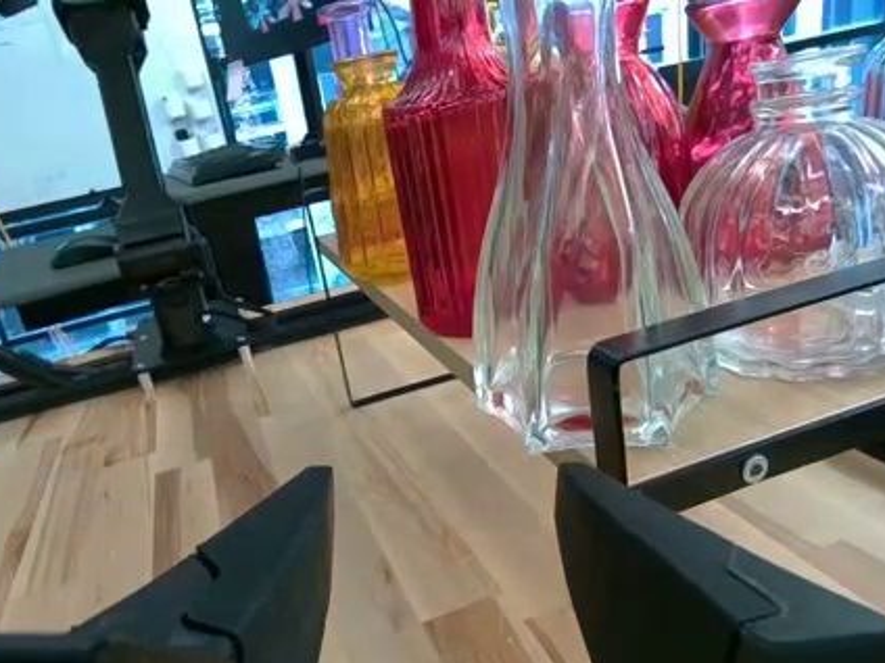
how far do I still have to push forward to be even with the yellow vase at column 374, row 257 around 26.5 centimetres
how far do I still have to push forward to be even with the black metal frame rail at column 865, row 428 around 5.7 centimetres
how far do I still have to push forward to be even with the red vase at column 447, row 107 around 15.7 centimetres
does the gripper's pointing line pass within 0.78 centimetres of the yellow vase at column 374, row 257 no
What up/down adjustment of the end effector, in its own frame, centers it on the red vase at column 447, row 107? 6.1 centimetres up
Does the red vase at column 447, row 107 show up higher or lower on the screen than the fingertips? higher
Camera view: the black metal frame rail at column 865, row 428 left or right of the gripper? right
